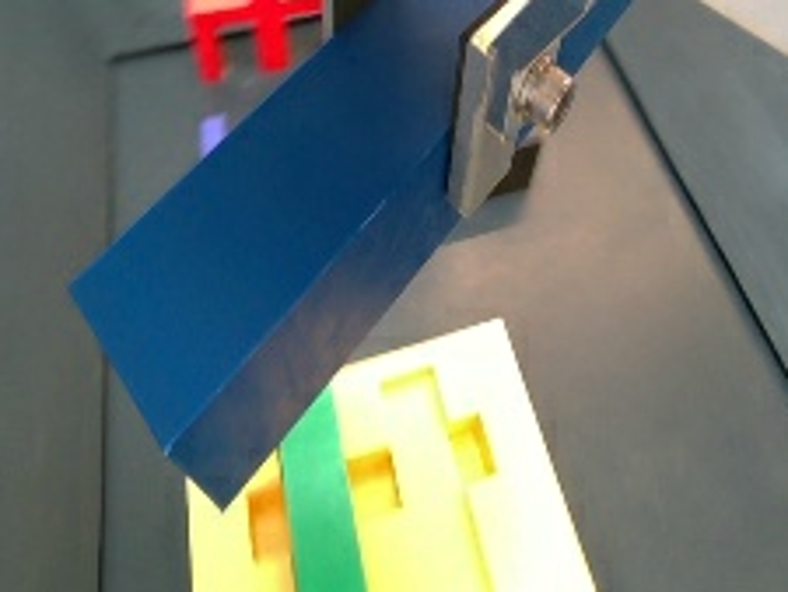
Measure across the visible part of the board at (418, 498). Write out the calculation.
Actual span ≈ 23.3 cm
Opposite edges: (194, 504), (562, 495)
Span in the image = √((562 − 194)² + (504 − 495)²) = 368 px
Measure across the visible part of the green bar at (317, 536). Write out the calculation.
Actual span ≈ 3.5 cm
Opposite edges: (293, 540), (355, 530)
Span in the image = √((355 − 293)² + (540 − 530)²) = 63 px
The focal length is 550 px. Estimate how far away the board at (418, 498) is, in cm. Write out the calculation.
Depth = focal length × actual span / span in the image = 550 × 23.3 / 368 = 34.8 cm
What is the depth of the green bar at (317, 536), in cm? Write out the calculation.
Depth = focal length × actual span / span in the image = 550 × 3.5 / 63 = 30.6 cm
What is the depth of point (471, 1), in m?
0.165
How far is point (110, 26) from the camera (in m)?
0.589
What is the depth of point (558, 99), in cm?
12.1
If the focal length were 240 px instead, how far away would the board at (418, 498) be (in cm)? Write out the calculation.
Depth = focal length × actual span / span in the image = 240 × 23.3 / 368 = 15.2 cm
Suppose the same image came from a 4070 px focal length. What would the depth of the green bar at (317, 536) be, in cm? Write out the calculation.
Depth = focal length × actual span / span in the image = 4070 × 3.5 / 63 = 226.1 cm
